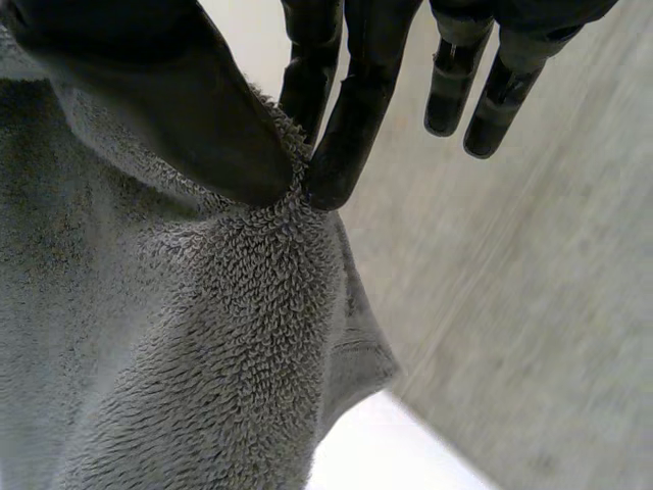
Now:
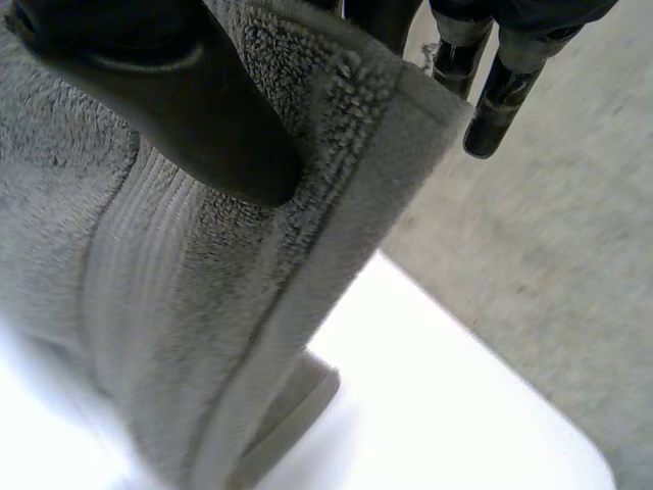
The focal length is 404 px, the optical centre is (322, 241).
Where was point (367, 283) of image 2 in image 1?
out of view
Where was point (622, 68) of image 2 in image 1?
out of view
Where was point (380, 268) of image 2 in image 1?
out of view
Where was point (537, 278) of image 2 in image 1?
out of view
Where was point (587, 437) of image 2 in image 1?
out of view
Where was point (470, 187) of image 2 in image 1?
[627, 424]
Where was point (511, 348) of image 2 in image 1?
out of view
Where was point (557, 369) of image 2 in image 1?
out of view
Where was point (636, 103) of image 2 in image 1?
out of view
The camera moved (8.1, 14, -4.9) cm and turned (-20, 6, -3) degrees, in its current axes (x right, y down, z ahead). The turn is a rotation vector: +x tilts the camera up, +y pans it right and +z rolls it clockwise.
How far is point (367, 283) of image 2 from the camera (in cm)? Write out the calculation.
Same point in image 1: out of view, so can't triangulate
Estimated depth ≈ 61.1 cm
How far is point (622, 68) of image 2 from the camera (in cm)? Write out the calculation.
Same point in image 1: out of view, so can't triangulate
Estimated depth ≈ 51.6 cm
